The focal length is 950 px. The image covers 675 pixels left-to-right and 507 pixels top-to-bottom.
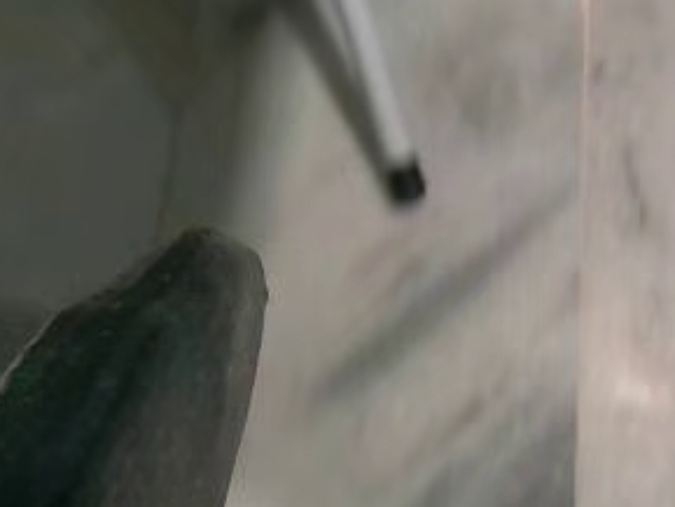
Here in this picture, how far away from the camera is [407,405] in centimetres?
68.3

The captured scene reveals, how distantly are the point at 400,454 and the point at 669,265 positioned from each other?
24.6 centimetres

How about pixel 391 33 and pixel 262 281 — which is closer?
pixel 262 281

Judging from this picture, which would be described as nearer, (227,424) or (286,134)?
(227,424)

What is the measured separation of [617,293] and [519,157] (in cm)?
13.0

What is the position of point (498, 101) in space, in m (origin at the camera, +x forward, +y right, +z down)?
(0.745, 0.128, -0.121)

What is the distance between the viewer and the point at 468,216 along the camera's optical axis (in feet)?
2.358

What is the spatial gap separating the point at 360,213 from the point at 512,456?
0.212m

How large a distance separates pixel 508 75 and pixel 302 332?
262mm

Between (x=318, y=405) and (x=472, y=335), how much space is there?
0.398 feet

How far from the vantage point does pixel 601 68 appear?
2.454ft

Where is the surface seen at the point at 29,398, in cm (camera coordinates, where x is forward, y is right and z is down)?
(6.9, -2.1, 1.0)

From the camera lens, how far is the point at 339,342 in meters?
0.700

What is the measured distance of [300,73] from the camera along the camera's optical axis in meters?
0.769

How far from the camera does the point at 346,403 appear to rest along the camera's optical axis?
688 millimetres

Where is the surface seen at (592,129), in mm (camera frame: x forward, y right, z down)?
(733, 202, -99)

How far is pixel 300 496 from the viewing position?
67.2 cm

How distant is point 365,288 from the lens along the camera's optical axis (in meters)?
0.710

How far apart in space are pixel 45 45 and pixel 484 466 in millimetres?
488

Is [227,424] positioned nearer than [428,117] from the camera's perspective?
Yes

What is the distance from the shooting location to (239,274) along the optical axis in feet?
0.315
